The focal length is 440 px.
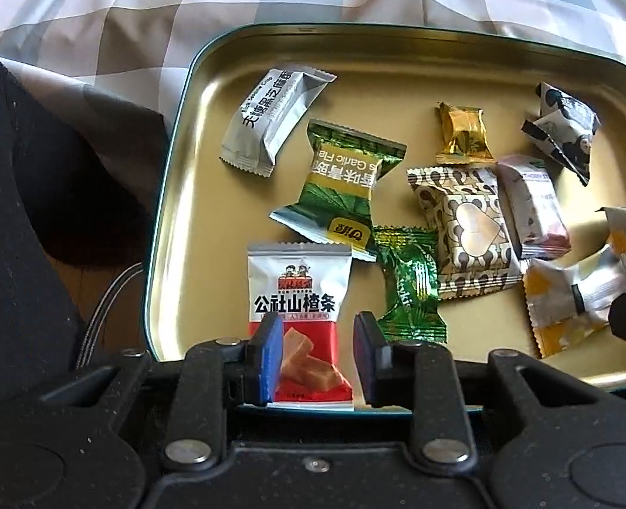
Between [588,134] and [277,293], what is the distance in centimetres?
19.4

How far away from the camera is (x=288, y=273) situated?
0.195 metres

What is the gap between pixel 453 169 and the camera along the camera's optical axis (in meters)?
0.220

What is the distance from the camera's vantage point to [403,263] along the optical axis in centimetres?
19.6

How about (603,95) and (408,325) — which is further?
(603,95)

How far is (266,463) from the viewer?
0.061 meters

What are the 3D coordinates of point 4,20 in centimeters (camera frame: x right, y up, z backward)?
(-30.1, 21.7, -29.8)

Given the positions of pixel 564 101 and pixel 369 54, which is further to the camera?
pixel 369 54

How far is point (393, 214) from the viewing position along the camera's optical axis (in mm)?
224

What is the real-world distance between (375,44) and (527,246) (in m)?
0.146

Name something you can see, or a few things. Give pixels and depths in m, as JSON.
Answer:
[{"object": "tray", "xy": [432, 67], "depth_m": 0.248}]

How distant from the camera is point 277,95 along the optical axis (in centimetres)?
21.9

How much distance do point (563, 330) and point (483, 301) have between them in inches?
1.85

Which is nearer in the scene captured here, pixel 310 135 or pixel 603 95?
pixel 310 135

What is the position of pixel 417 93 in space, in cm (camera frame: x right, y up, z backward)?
(6.3, 9.7, -24.7)

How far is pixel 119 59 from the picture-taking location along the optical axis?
0.923ft

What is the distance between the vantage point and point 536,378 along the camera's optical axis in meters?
0.083

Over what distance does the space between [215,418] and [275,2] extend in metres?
0.308
